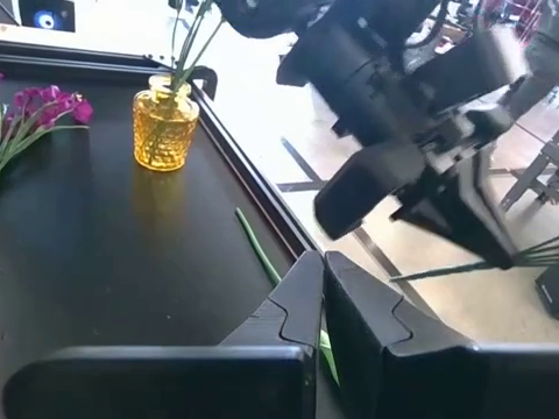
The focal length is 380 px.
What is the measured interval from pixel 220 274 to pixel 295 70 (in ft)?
0.67

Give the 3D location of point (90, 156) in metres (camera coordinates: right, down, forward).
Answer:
(-0.222, -0.062, 0.450)

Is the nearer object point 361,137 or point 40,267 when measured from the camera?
point 361,137

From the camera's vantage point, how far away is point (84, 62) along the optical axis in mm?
588

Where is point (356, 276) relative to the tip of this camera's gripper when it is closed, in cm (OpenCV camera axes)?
(0.3, -0.2, -2.3)

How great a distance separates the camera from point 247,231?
0.43 meters

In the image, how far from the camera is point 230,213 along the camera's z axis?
44.7 centimetres

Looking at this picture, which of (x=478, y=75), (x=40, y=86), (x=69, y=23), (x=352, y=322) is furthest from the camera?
(x=69, y=23)

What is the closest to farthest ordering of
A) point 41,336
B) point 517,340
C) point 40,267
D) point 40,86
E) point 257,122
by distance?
point 41,336 → point 40,267 → point 40,86 → point 517,340 → point 257,122

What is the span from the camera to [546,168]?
8.246ft

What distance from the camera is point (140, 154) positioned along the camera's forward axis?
45.6cm

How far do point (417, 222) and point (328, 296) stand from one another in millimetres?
176

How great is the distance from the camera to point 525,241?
2.30 meters

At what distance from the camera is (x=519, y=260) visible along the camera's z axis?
0.23m

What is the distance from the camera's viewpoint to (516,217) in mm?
2510

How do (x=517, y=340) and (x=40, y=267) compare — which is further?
(x=517, y=340)

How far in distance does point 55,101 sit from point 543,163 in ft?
8.94

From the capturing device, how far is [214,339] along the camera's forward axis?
0.32 m

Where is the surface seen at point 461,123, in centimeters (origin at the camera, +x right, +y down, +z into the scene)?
(11.7, -5.5, 23.8)

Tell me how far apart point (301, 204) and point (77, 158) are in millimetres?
1525

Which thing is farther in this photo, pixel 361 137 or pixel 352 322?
pixel 361 137

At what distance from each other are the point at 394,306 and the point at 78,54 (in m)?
0.67

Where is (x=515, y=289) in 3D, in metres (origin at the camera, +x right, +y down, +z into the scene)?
(1.227, 0.415, 1.914)

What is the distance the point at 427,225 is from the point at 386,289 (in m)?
0.18

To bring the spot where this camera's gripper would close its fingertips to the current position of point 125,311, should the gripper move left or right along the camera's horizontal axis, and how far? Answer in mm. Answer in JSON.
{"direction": "left", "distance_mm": 140}

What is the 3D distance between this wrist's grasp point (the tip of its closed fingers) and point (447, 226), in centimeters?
16.4

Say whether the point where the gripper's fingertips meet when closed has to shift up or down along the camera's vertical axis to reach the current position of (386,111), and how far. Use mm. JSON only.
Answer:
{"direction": "up", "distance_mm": 80}
